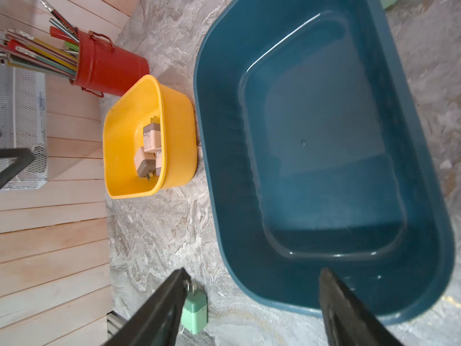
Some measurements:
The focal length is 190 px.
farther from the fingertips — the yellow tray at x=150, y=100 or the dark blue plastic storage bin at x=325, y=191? The yellow tray.
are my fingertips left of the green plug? Nope.
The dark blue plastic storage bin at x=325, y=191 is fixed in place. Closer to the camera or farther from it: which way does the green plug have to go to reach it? Closer.
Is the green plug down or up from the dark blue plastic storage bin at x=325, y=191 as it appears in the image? Down.
